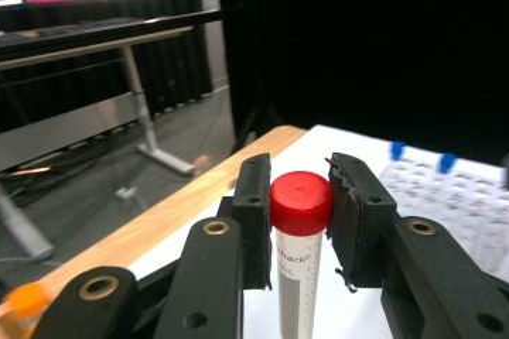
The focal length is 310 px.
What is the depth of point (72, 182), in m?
1.650
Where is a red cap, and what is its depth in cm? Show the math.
Position in the image: (301, 194)
Edges: (301, 171), (301, 235)
Size in pixels = 235 − 171 = 64 px
True size ≈ 1.9 cm
Depth = focal length × true size ÷ size in pixels = 310 × 1.9 ÷ 64 = 9.2 cm
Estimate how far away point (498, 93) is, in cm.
82.9
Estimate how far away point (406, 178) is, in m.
0.390
